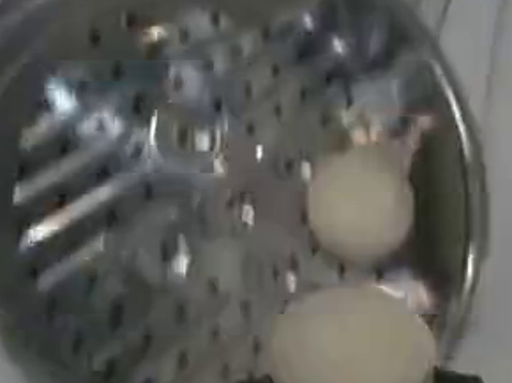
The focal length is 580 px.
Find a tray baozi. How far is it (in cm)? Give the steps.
Pixel: (361, 203)
Edges: (352, 147), (368, 263)
Size in pixels = √((368 − 352)² + (263 − 147)²) = 117 px
Real size ≈ 7.6 cm
Depth = focal length × real size / size in pixels = 580 × 7.6 / 117 = 37.7 cm
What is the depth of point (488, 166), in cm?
63.2
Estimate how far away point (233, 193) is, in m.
0.363
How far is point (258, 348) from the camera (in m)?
0.360
